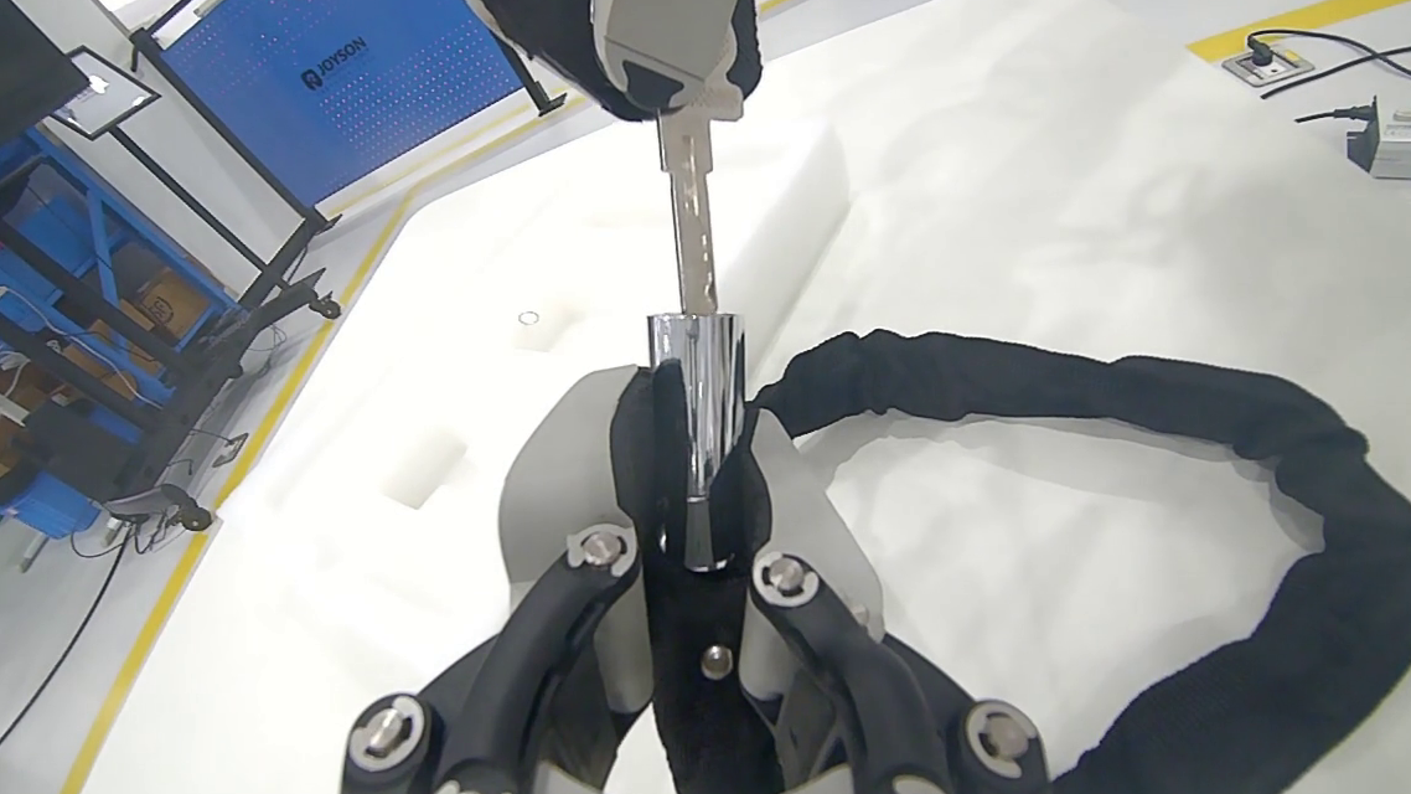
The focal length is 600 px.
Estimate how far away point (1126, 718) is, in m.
0.13
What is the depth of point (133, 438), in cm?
186.8
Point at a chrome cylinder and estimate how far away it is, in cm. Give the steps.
Position in the image: (696, 354)
Endpoints: (697, 315), (697, 571)
Span in pixels = 571 - 315 = 256 px
Real span: about 4.8 cm
Depth = focal length * real span / span in pixels = 600 * 4.8 / 256 = 11.2 cm
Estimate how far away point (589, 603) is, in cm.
8.4
